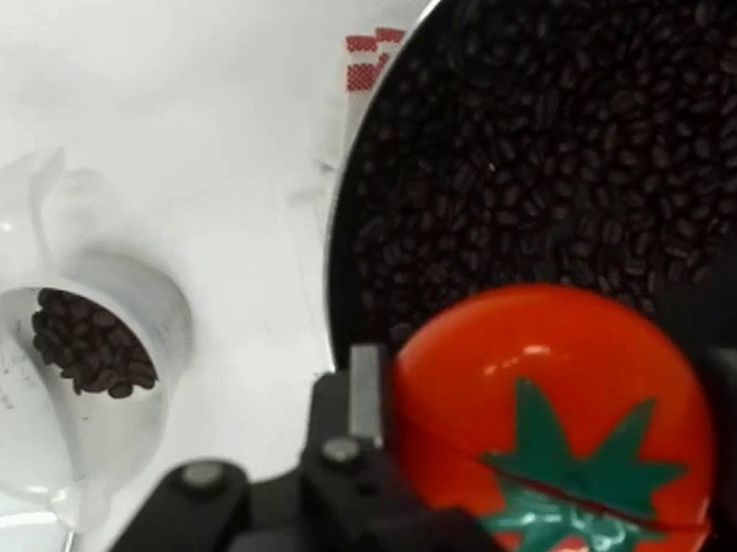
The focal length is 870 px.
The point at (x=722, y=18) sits 328mm from the camera.
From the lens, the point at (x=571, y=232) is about 352mm away.
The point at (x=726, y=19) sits 327mm from the camera.
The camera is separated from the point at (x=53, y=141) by 368mm.
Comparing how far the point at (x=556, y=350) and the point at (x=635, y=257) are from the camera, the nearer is the point at (x=556, y=350).
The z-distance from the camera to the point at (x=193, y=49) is 357mm.
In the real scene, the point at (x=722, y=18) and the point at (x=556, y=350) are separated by 230mm, point to point.
